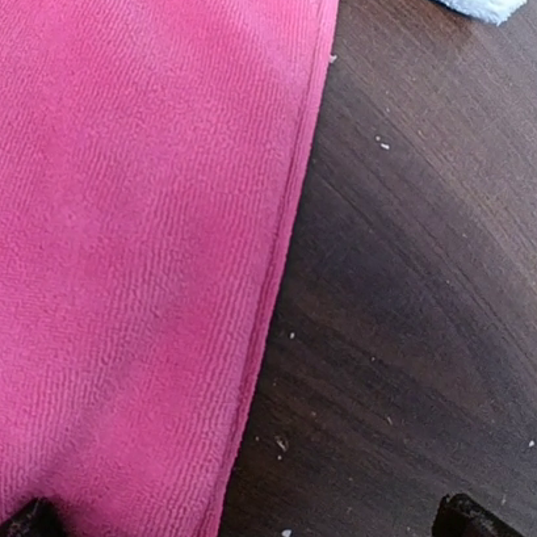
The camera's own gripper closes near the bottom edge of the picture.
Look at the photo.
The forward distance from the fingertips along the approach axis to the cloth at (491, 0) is 11.7 cm.
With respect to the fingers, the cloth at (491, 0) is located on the right.
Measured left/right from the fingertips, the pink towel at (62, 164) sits 4.5 cm left.
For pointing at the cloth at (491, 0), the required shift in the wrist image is up.
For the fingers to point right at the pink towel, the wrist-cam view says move up.
